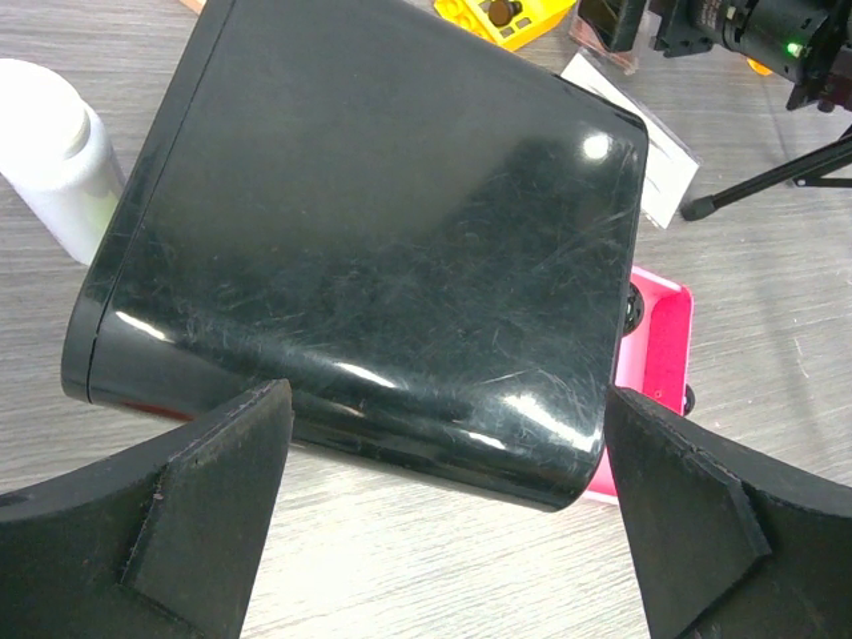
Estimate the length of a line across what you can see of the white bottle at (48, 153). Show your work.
Physical size ≈ 4.4 cm
Endpoints: (11, 184), (95, 114)
Size in the image = √((95 − 11)² + (184 − 114)²) = 109 px
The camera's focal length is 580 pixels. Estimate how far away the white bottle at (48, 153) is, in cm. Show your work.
Distance = focal length × physical size / size in the image = 580 × 4.4 / 109 = 23.4 cm
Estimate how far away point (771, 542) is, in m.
0.071
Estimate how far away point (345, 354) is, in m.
0.190
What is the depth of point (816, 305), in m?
0.553
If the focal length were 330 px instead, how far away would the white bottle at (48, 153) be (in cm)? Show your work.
Distance = focal length × physical size / size in the image = 330 × 4.4 / 109 = 13.3 cm
